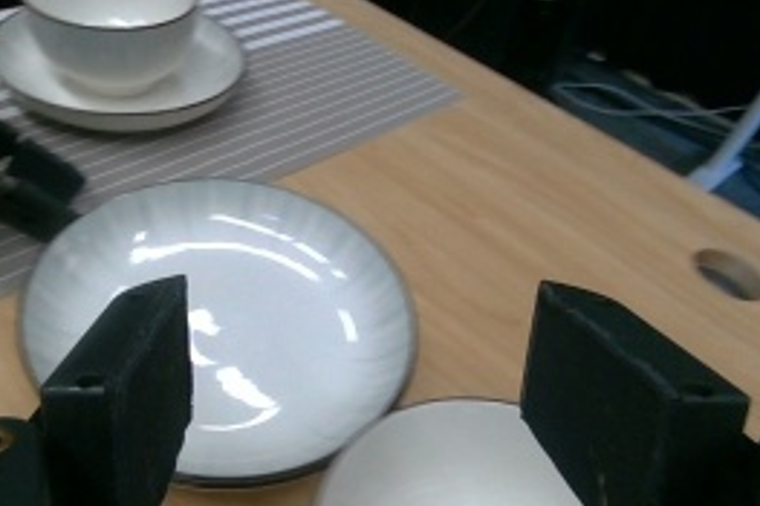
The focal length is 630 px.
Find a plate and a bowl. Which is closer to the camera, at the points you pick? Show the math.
Plate: at (304, 322), depth: about 32.4 cm
Bowl: at (119, 47), depth: about 39.0 cm
Depths: 32.4 < 39.0
Closer to the camera: plate
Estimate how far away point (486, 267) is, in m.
0.391
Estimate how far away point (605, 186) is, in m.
0.473
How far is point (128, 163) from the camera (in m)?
0.411
